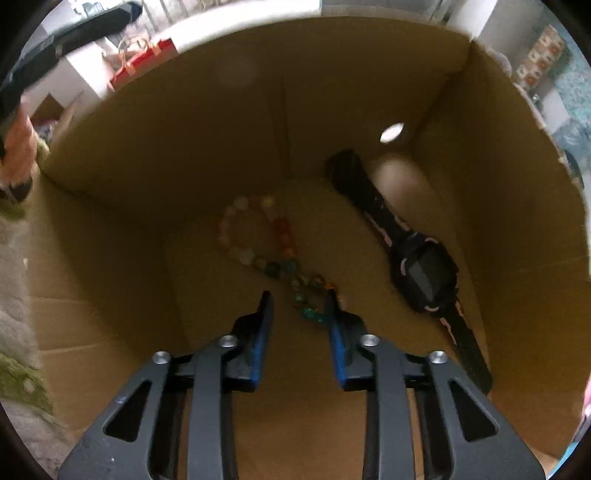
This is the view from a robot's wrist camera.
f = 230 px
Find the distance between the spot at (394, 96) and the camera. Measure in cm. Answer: About 6.2 cm
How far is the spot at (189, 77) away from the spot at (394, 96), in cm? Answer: About 6.4 cm
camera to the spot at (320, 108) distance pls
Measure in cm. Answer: About 6.1 cm
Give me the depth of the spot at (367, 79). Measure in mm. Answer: About 53 mm
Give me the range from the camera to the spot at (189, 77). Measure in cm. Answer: About 3.4 cm
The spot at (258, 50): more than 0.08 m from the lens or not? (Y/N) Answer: N
